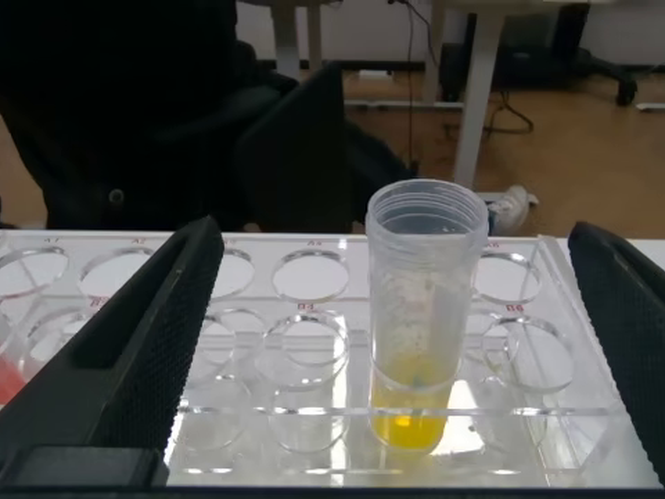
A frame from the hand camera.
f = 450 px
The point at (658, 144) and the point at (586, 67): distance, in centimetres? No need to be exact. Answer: around 72cm
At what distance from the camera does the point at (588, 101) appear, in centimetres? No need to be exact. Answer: around 241cm
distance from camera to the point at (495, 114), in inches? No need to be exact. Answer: around 90in
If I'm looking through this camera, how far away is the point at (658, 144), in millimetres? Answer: around 1984mm
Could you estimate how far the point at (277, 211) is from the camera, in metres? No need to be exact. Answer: around 0.67m
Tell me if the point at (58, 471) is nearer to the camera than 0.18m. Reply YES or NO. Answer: YES
